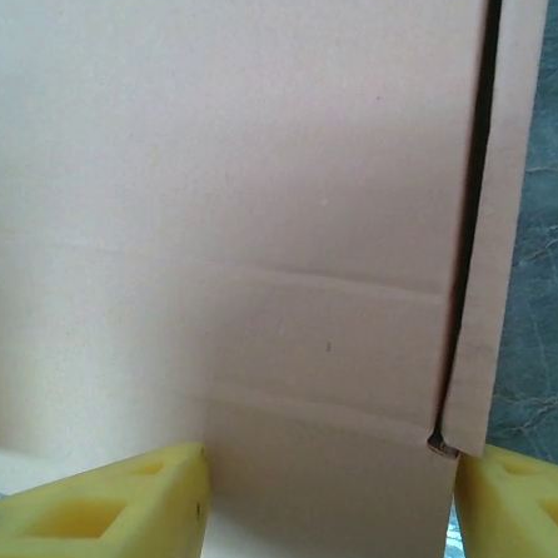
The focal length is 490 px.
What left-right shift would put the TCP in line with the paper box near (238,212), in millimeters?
17 mm to the left
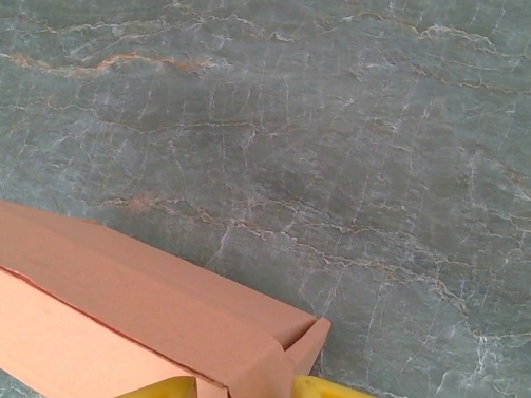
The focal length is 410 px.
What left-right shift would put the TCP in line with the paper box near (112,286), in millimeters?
36 mm to the left
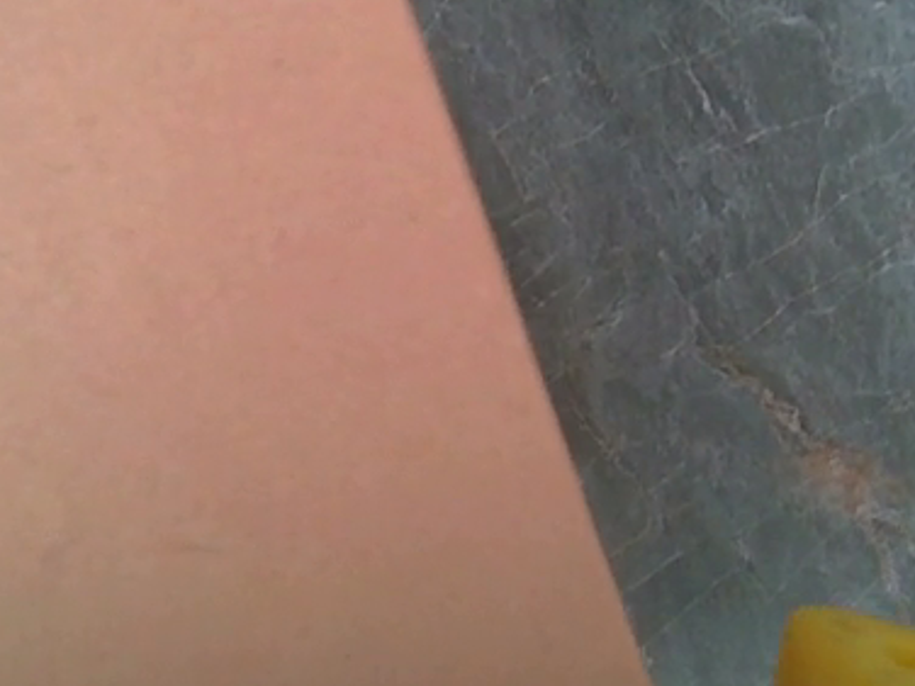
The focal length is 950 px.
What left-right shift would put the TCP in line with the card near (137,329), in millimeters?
16 mm to the left
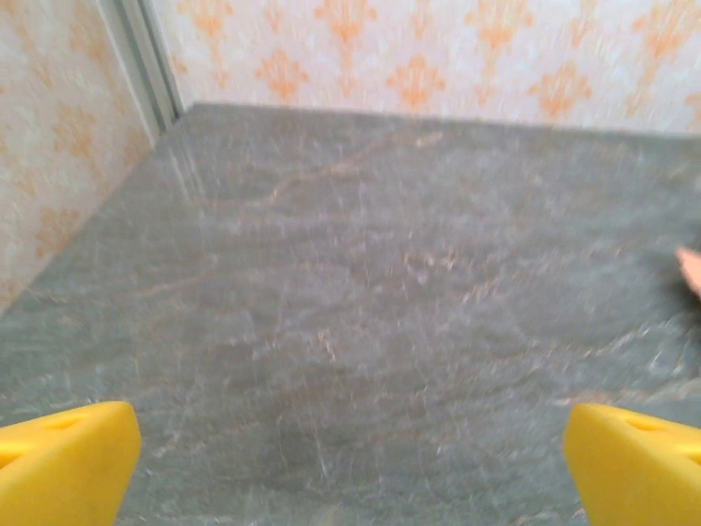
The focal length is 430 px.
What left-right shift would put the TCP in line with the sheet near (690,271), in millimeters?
224 mm to the right
